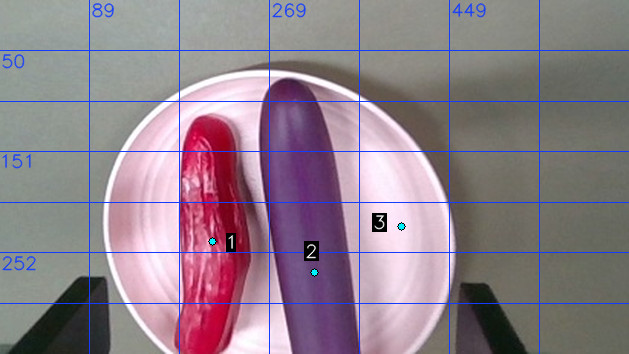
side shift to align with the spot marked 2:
right: 0.6 centimeters
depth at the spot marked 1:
31.6 centimeters
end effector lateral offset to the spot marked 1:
left: 4.8 centimeters
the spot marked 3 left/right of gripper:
right
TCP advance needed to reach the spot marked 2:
13.4 centimeters
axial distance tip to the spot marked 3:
16.7 centimeters
